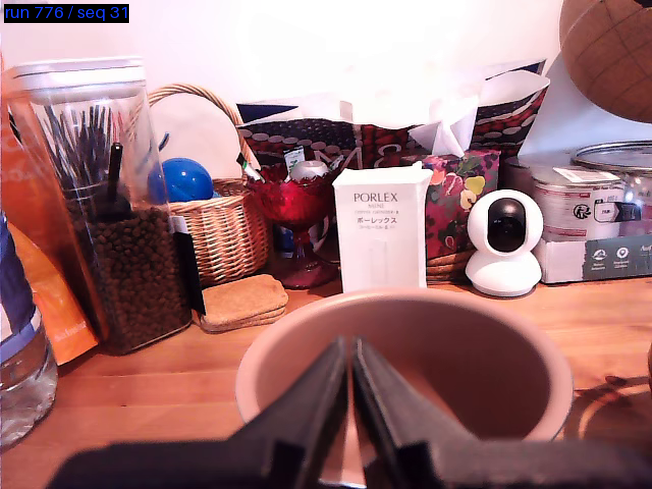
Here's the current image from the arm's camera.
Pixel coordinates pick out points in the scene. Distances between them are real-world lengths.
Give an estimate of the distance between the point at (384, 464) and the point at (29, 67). 0.355m
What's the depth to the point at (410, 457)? 0.065m
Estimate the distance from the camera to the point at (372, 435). 0.095m
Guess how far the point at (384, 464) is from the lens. 0.085m
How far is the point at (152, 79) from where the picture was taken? 0.634m
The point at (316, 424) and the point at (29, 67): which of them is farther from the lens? The point at (29, 67)
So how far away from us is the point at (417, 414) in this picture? 0.087m
